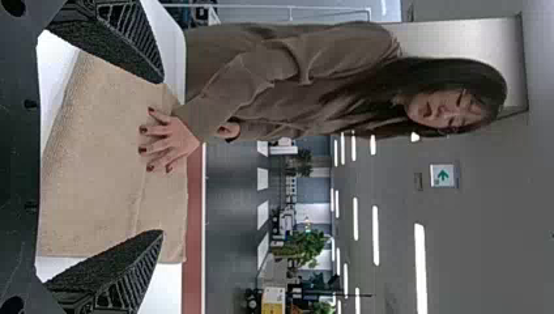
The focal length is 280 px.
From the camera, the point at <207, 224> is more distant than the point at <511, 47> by 1.25 meters.
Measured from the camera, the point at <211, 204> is 3.42 meters away.
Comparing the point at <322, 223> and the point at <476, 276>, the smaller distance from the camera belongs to the point at <476, 276>.
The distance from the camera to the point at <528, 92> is 1.99 meters.
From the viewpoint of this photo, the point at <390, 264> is 5.31 meters away.
